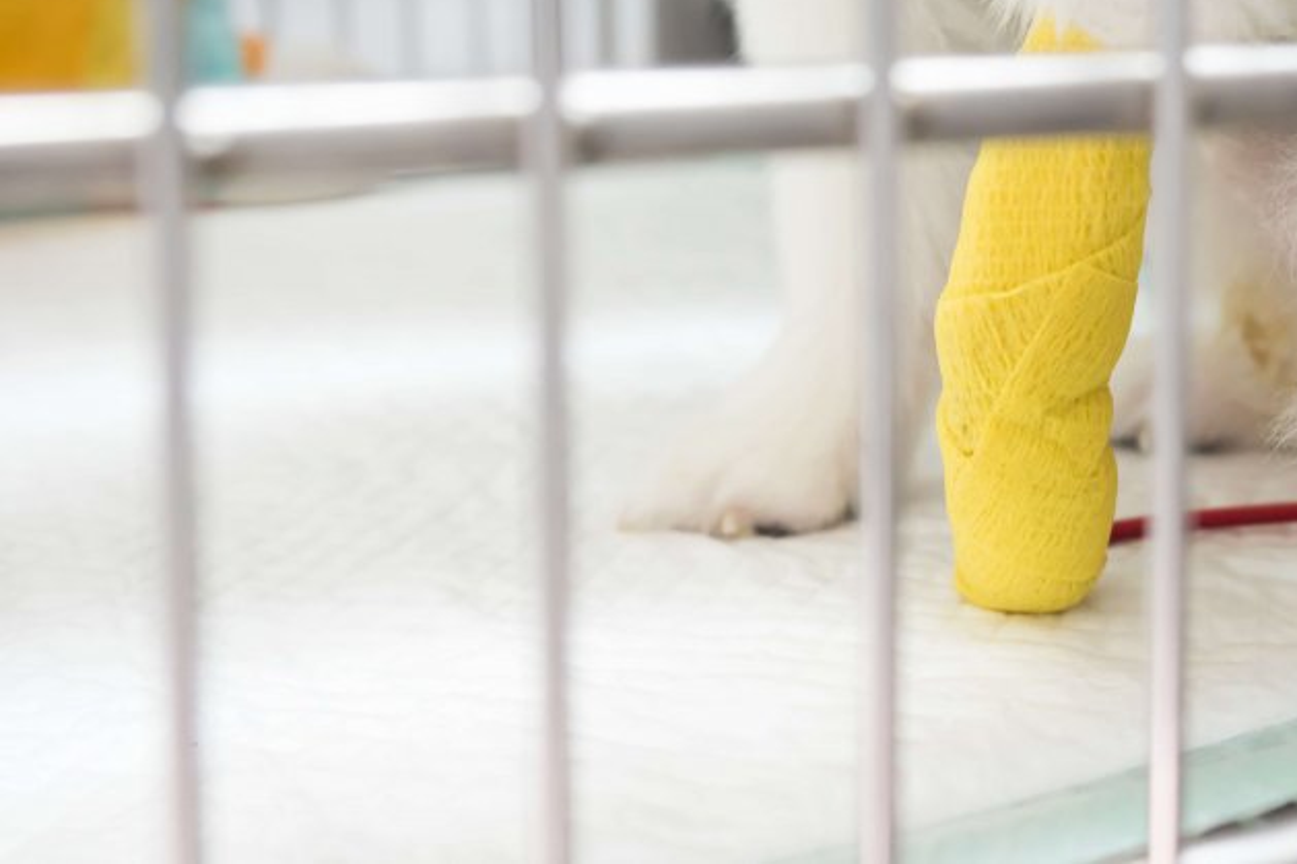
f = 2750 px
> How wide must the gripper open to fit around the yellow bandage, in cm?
My estimate is 4cm.
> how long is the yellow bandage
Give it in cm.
About 12cm, I think.
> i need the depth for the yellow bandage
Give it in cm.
Estimated at 56cm.
